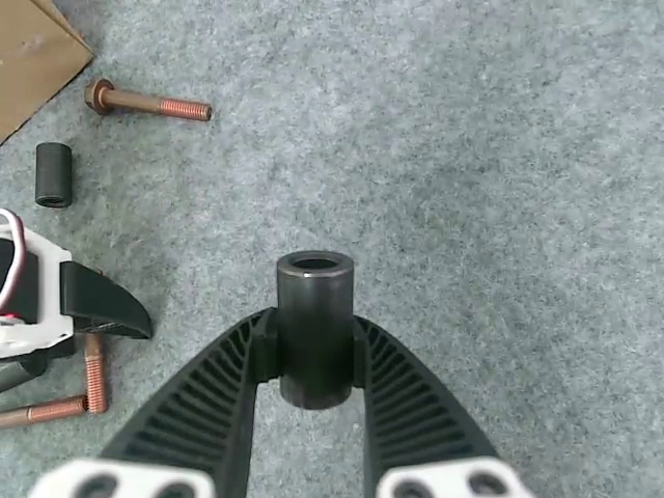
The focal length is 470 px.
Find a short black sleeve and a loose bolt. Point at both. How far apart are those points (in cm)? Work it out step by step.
Short black sleeve: pixel (55, 174), depth ≈ 26.5 cm
Loose bolt: pixel (145, 101), depth ≈ 26.9 cm
Difference across the image ≈ 6.5 cm
Depth difference = 26.9 - 26.5 = 0.4 cm
Straight-line distance = √(difference across the image² + depth difference²) = √(6.5² + 0.4²) = 6.5 cm
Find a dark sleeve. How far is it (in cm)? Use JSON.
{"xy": [314, 302], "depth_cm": 11.6}
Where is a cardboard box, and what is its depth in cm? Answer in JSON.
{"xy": [32, 53], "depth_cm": 26.1}
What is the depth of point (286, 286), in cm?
11.8
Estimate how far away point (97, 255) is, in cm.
26.5
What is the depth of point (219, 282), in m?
0.250
